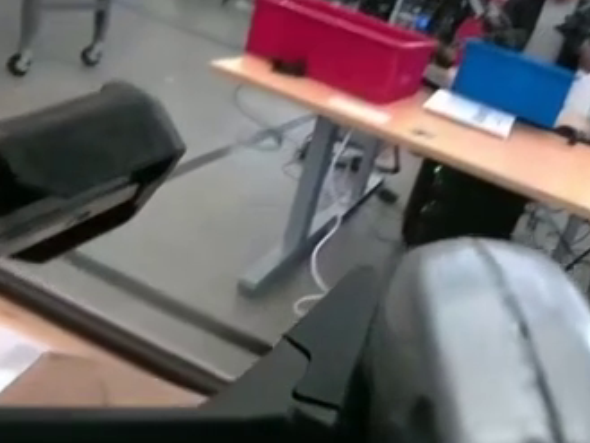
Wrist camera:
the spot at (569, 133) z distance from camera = 2.06 meters
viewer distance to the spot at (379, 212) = 2.82 meters
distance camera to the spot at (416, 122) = 1.68 meters
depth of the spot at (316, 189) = 2.05 meters
